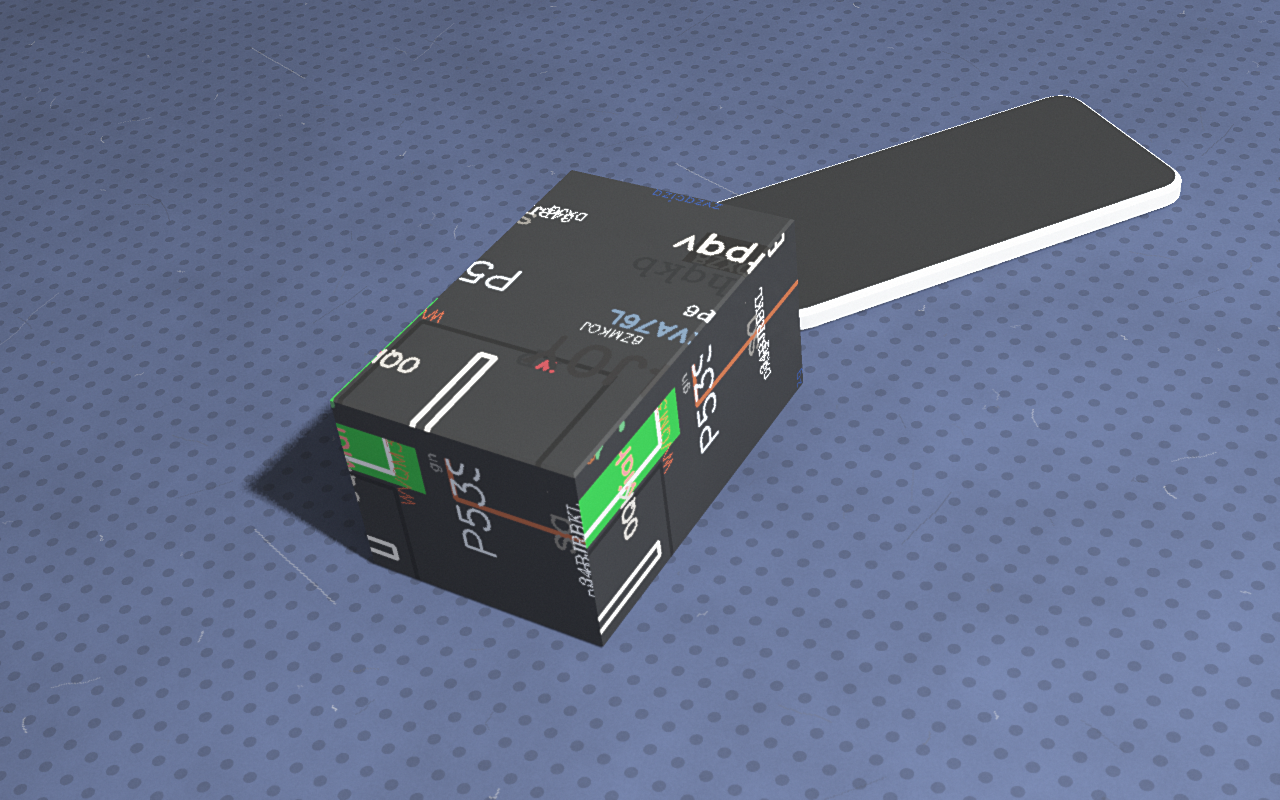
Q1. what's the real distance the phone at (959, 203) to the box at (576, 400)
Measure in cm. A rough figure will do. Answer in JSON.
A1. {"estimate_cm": 20}

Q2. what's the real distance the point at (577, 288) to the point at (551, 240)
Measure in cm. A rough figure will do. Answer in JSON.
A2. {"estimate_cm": 3}

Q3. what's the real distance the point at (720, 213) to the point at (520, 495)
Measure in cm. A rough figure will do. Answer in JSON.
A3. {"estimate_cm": 11}

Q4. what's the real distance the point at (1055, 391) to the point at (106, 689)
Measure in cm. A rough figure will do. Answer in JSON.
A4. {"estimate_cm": 28}

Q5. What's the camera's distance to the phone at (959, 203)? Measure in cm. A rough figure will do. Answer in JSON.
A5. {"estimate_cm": 58}

